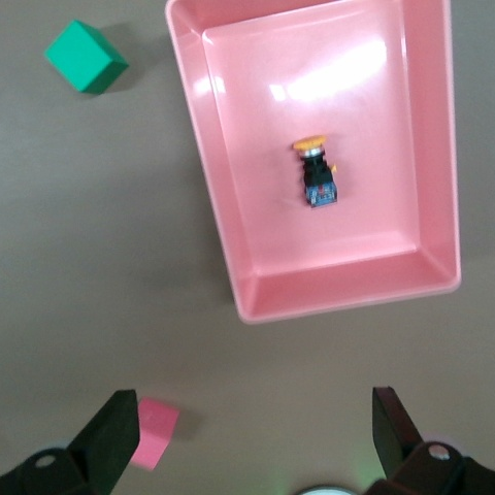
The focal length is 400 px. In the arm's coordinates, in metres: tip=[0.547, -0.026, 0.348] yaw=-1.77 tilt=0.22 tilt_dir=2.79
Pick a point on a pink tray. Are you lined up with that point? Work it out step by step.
Pink tray: at (277, 72)
Going straight down, the gripper lands at: (279, 205)
Offset right in the picture: about 0.000 m
Offset up in the picture: about 0.152 m
Picture right, in the arm's axes = (cos(yaw), sin(yaw)) = (cos(-1.77), sin(-1.77)) = (-0.198, -0.980)
Picture up, in the arm's axes = (-sin(yaw), cos(yaw)) = (0.980, -0.198)
Move = offset right * picture right + offset up * picture up = 0.000 * (-0.198, -0.980) + 0.152 * (0.980, -0.198) = (0.149, -0.030) m
Goal = tip + move = (0.547, -0.026) + (0.149, -0.030) = (0.696, -0.056) m
Distance to move = sqrt(0.149^2 + (-0.030)^2) = 0.152 m
Lined up (within 0.02 m)? 0.152 >= 0.02, so no
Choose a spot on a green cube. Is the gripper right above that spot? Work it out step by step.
Green cube: at (80, 52)
Going straight down, the gripper lands at: (279, 205)
Offset right in the picture: about -0.192 m
Offset up in the picture: about 0.168 m
Picture right, in the arm's axes = (cos(yaw), sin(yaw)) = (cos(-1.77), sin(-1.77)) = (-0.198, -0.980)
Picture up, in the arm's axes = (-sin(yaw), cos(yaw)) = (0.980, -0.198)
Move = offset right * picture right + offset up * picture up = -0.192 * (-0.198, -0.980) + 0.168 * (0.980, -0.198) = (0.203, 0.155) m
Goal = tip + move = (0.547, -0.026) + (0.203, 0.155) = (0.750, 0.129) m
Distance to move = sqrt(0.203^2 + 0.155^2) = 0.255 m
Lined up (within 0.02 m)? 0.255 >= 0.02, so no
